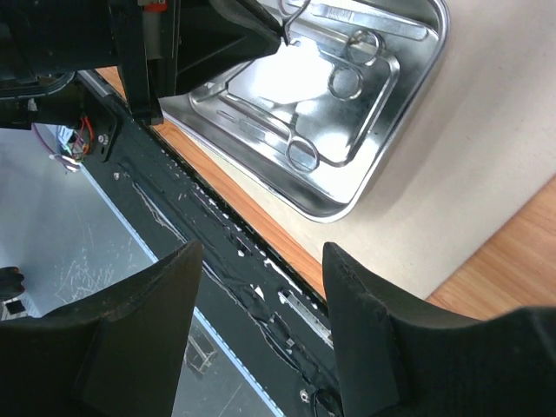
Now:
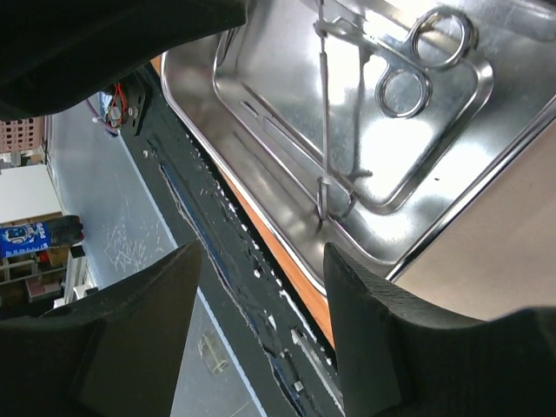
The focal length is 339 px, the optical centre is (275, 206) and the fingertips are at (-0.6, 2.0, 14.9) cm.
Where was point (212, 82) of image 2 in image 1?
[189, 99]
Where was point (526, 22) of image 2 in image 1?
[410, 31]
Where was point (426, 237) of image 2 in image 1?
[369, 174]
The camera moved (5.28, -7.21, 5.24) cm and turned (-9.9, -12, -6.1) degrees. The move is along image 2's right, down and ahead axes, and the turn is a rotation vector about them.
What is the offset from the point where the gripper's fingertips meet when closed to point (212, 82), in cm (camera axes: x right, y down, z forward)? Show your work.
In image 1: (189, 99)
Lens distortion: small
Without the rotation = (189, 99) rotated by (9.9, 12, 6.1) degrees = (274, 29)
Shift in x = 274 - 212 = 62 px
Pixels from centre = 274 - 275 = -1 px
Depth = (focal length * move right - pixels from centre * move ahead) / shift = (339 * 5.28 - (-1) * 5.24) / 62 = (1789.92 - (-5.24)) / 62 = 1795.16 / 62 = 29.0 cm
Right of the camera = (x - centre x) * depth / focal length = (212 - 275) * 29.0 / 339 = -5.4 cm
Down from the camera = (y - centre y) * depth / focal length = (82 - 206) * 29.0 / 339 = -10.6 cm
Offset = (right, down, depth) - fingertips = (-5.4, -10.6, 29.0) - (-0.6, 2.0, 14.9) = (-4.8, -12.6, 14.1) cm
Between the fingers? no
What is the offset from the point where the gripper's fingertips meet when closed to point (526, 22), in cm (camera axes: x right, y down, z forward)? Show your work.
In image 1: (410, 31)
Lens distortion: small
Without the rotation = (410, 31) rotated by (9.9, 12, 6.1) degrees = (553, -58)
Shift in y = -58 - 22 = -80 px
Pixels from centre = -58 - 206 = -264 px
Depth = (focal length * move down - pixels from centre * move ahead) / shift = (339 * (-7.21) - (-264) * 5.24) / (-80) = (-2444.19 - (-1383.36)) / (-80) = -1060.83 / (-80) = 13.3 cm
Right of the camera ≈ 10.0 cm
Down from the camera ≈ -7.4 cm
Offset = (right, down, depth) - fingertips = (10.0, -7.4, 13.3) - (-0.6, 2.0, 14.9) = (10.6, -9.4, -1.6) cm
Between the fingers? no
